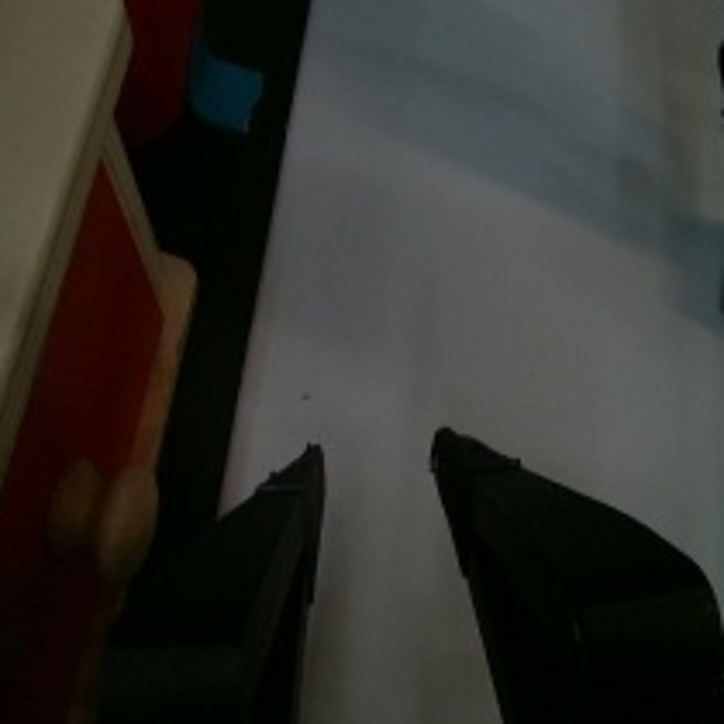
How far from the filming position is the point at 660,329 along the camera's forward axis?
21.9 centimetres

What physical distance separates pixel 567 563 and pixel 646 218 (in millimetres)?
193

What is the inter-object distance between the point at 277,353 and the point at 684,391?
16.5 cm

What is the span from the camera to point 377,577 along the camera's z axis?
181mm

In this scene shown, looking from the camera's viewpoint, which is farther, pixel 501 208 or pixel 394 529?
pixel 501 208

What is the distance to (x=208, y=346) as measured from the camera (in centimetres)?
19.2

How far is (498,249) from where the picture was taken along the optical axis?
217 mm

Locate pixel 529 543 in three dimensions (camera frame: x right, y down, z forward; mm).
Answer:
(27, 22, 86)

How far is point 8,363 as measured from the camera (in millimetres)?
84

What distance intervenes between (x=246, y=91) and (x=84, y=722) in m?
0.18

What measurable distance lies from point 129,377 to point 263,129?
0.10 metres

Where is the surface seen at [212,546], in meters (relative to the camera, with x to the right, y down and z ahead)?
(-0.026, 0.024, 0.092)

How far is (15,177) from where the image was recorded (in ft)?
0.30

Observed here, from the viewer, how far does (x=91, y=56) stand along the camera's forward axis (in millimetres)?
98

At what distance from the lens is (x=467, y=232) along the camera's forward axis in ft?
0.71

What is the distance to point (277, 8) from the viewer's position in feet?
0.76

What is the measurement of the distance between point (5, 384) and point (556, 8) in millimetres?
257

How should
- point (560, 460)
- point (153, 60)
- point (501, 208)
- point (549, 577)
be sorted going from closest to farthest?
1. point (549, 577)
2. point (153, 60)
3. point (560, 460)
4. point (501, 208)

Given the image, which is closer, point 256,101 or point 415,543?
point 415,543

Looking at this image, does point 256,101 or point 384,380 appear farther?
point 256,101

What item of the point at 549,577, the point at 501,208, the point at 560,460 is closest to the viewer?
the point at 549,577

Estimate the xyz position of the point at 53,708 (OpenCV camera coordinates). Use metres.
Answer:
(-0.084, 0.070, 0.142)

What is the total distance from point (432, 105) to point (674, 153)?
0.11 meters
